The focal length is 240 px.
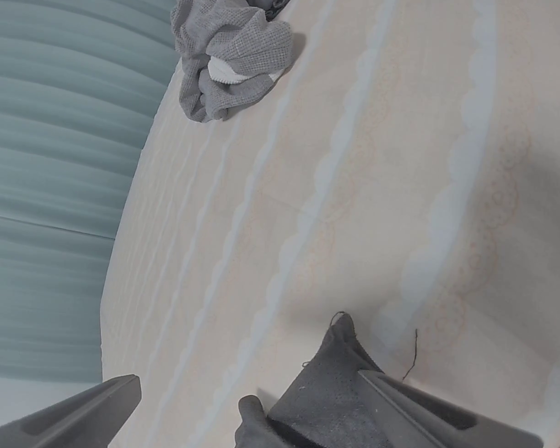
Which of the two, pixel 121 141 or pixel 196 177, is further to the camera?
pixel 121 141

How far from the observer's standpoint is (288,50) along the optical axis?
8.22 inches

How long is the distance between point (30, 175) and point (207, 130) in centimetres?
140.9

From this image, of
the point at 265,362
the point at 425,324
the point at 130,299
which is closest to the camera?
the point at 425,324

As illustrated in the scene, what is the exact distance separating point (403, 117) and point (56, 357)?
2.589m

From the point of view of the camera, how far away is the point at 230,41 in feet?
0.682

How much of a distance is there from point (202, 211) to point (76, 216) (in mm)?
1410

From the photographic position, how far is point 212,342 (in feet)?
0.648

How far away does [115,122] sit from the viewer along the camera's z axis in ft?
3.612

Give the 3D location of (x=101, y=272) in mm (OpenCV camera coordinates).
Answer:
(-1222, 301, 1315)

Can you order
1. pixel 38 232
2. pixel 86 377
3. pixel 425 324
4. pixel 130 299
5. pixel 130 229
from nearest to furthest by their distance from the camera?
pixel 425 324, pixel 130 299, pixel 130 229, pixel 38 232, pixel 86 377

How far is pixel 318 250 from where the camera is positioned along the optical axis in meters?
0.146

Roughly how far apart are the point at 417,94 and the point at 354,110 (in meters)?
0.042

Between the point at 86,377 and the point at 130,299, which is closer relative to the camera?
the point at 130,299

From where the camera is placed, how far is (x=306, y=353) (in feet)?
0.422

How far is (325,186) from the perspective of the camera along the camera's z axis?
0.509ft

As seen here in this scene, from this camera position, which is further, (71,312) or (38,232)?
(71,312)

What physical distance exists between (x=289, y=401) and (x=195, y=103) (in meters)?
0.398

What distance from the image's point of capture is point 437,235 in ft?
0.330

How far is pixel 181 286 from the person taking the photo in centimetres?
27.6

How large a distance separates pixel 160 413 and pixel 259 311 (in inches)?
10.53

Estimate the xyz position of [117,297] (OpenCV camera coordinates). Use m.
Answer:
(-0.581, 0.252, 0.694)

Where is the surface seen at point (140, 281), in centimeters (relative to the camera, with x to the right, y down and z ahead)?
(-30.5, 12.1, 44.9)
